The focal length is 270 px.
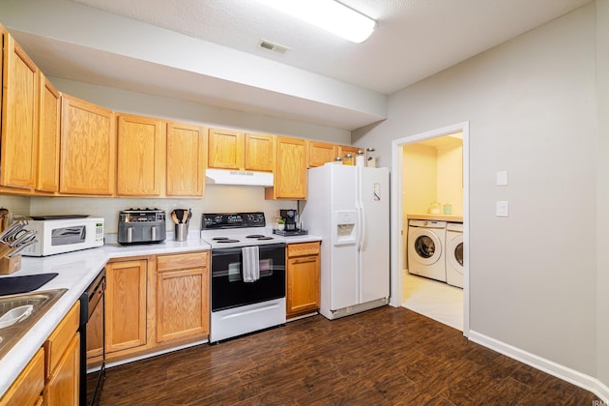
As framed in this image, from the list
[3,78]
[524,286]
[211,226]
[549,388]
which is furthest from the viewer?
[211,226]

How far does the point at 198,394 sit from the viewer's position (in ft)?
5.93

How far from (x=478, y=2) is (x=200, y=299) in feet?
10.5

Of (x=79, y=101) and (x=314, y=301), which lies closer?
(x=79, y=101)

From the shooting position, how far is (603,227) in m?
1.77

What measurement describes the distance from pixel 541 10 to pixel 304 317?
339 centimetres

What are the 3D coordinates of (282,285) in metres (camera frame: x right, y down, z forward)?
(-0.23, 0.88, 2.82)

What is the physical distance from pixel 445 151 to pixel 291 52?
3.97 meters

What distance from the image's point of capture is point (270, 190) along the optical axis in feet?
10.7

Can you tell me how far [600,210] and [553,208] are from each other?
10.2 inches

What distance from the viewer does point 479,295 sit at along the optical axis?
2488 mm

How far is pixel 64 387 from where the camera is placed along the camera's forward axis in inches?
44.7

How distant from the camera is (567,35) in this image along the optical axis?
196 centimetres

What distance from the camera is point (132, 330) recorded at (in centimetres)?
216

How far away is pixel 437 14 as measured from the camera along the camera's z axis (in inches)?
78.6

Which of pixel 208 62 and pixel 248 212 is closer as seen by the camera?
pixel 208 62

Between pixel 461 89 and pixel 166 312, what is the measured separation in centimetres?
345

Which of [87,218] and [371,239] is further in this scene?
[371,239]

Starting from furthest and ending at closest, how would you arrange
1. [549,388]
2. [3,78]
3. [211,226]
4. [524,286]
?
1. [211,226]
2. [524,286]
3. [549,388]
4. [3,78]

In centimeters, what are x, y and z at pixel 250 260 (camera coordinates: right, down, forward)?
(-52, 56, 259)

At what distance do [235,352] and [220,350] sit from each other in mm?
141

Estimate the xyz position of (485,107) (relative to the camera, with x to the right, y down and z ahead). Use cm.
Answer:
(167, -88, 244)

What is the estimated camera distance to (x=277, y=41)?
2300 mm
